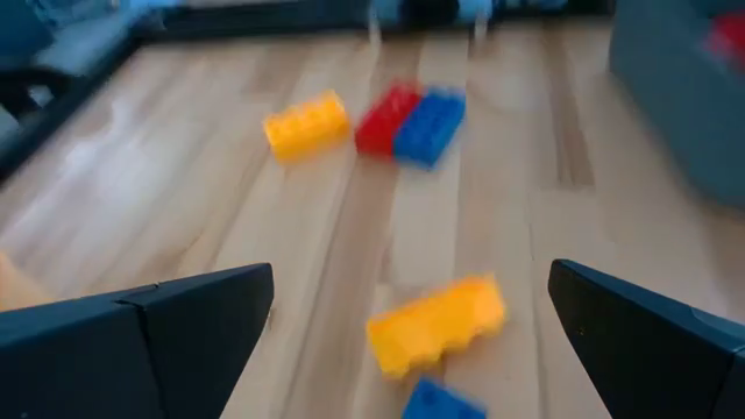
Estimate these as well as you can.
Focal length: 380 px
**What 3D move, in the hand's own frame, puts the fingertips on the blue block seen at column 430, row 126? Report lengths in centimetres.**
right: 2.8cm / up: 2.1cm / forward: 18.0cm

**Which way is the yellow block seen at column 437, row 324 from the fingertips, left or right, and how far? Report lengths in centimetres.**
right: 1.9cm

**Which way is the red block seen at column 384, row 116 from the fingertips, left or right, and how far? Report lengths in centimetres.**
left: 0.4cm

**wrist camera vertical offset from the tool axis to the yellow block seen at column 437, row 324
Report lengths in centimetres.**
down: 5.6cm

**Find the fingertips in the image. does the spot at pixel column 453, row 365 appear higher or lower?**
lower

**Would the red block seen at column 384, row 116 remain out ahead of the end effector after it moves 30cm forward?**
no

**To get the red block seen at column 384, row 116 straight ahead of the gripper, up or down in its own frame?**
up

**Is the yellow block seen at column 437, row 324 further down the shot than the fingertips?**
yes

